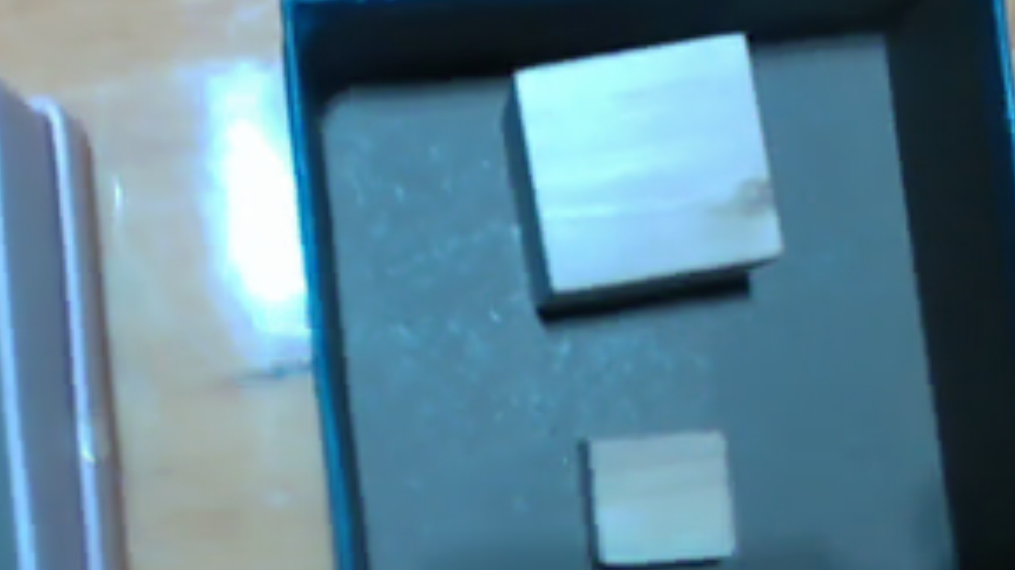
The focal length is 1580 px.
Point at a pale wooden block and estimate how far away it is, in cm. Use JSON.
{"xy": [663, 508], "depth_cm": 35.5}
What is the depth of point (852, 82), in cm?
39.0
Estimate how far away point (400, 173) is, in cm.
39.2
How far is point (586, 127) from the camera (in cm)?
34.2
